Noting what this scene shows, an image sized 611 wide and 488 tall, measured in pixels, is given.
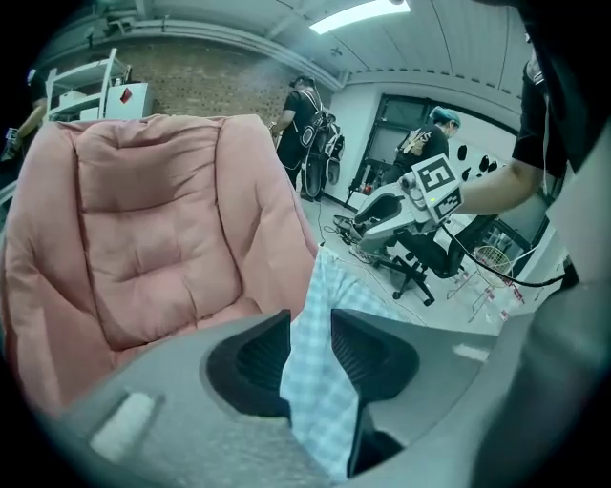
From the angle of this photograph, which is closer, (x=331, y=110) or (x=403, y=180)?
(x=403, y=180)

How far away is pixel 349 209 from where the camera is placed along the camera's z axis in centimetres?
279.5

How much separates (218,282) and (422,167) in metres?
0.475

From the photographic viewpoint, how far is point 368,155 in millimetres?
2561

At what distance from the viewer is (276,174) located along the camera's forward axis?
0.300 m

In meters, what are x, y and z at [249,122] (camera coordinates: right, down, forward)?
(-0.154, -0.307, 0.295)

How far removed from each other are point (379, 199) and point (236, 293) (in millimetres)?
385

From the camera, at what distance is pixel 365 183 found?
8.893ft

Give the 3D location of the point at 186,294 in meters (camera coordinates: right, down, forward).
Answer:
(-0.275, 0.121, 0.256)

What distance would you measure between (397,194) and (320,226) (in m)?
1.552

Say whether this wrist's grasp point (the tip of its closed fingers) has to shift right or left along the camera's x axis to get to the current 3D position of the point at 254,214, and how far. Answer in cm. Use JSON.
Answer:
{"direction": "left", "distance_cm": 12.1}

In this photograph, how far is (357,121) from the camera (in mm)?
2279

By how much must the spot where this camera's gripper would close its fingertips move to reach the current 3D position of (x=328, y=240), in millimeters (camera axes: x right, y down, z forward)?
(207, -52, 1437)

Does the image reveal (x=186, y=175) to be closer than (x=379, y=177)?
Yes

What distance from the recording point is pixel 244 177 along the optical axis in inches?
11.23

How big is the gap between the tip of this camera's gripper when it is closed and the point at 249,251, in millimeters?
226

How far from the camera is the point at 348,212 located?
2.637 metres

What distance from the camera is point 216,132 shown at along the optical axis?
0.275m

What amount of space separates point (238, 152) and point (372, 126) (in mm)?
3216

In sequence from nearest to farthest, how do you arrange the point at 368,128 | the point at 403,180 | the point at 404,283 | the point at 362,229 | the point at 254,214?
the point at 403,180, the point at 254,214, the point at 404,283, the point at 362,229, the point at 368,128

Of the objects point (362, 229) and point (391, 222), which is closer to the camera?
point (391, 222)

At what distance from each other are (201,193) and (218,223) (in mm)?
85

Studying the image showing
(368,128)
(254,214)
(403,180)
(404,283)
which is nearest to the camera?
(403,180)

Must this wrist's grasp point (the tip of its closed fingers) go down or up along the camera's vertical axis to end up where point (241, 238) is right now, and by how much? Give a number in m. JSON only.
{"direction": "up", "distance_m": 0.057}

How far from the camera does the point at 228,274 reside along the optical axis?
0.310 metres

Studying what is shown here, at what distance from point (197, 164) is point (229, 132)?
114 mm

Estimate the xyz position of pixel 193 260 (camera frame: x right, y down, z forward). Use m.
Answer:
(-0.264, 0.046, 0.276)
